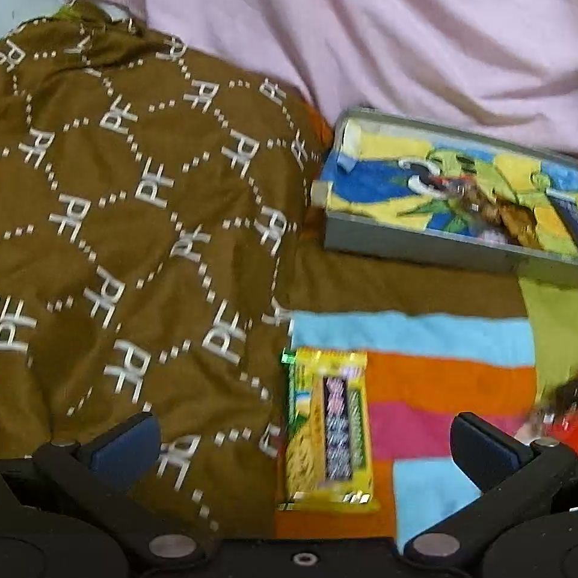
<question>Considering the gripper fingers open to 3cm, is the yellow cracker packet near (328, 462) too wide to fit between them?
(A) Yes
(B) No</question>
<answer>A</answer>
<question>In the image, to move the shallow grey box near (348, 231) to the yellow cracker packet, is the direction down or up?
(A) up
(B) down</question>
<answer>B</answer>
